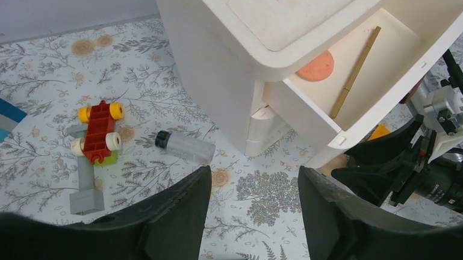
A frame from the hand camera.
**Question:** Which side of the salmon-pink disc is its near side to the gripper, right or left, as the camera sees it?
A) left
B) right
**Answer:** A

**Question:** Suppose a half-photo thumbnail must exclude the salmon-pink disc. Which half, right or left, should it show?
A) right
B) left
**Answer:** B

